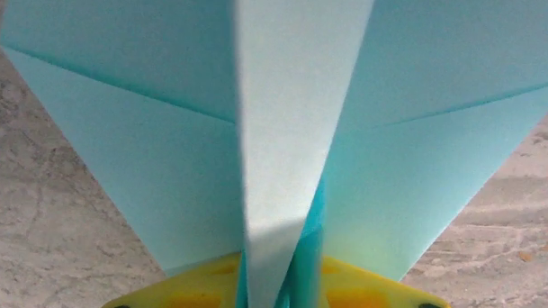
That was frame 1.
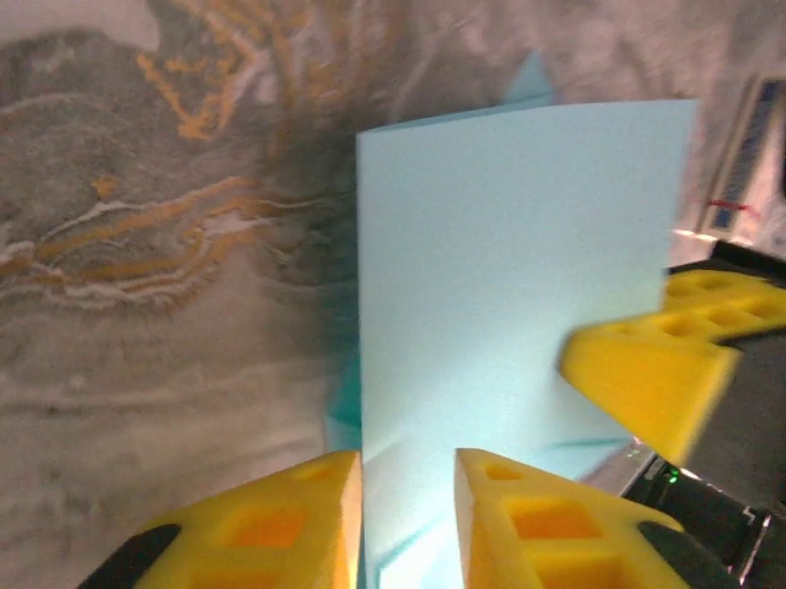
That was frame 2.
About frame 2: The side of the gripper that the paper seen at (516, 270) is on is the right.
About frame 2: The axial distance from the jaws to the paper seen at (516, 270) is 4 cm.
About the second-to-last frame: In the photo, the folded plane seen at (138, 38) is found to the left of the gripper.
